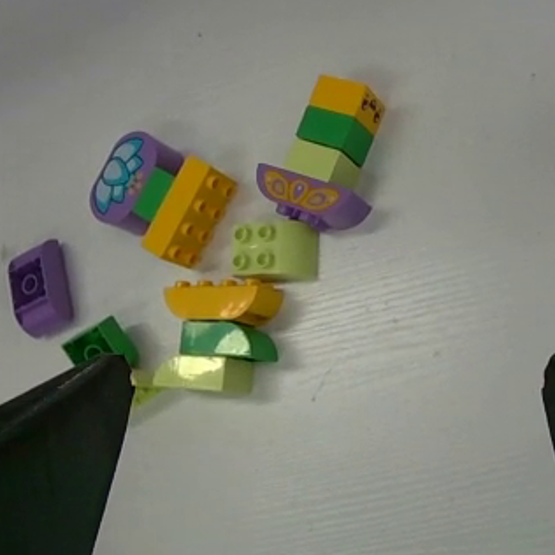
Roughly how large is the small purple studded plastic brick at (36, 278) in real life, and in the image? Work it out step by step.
Physical size ≈ 5.9 cm
Endpoints: (31, 248), (47, 334)
Apparent size = √((47 − 31)² + (334 − 248)²) = 87 px
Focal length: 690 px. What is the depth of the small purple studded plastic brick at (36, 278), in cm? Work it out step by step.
Depth = focal length × physical size ÷ apparent size = 690 × 5.9 ÷ 87 = 46.8 cm
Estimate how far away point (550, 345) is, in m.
0.342
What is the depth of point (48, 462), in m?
0.110
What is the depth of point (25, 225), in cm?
50.4
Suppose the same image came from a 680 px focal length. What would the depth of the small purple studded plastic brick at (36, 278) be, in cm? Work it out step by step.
Depth = focal length × physical size ÷ apparent size = 680 × 5.9 ÷ 87 = 46.1 cm
